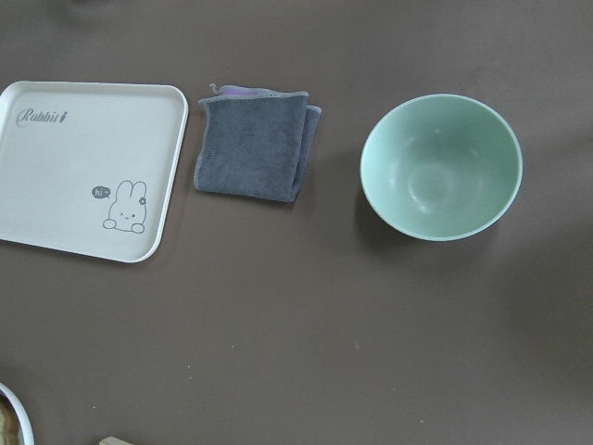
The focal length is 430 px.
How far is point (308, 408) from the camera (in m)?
0.419
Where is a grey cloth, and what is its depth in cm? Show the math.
Pixel: (260, 129)
Edges: (252, 196), (261, 89)
Size in the image = √((261 − 252)² + (196 − 89)²) = 107 px
Actual size ≈ 12.7 cm
Distance from the camera = focal length × actual size ÷ size in the image = 430 × 12.7 ÷ 107 = 51.0 cm
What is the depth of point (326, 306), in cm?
43.4
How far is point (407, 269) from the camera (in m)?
0.420
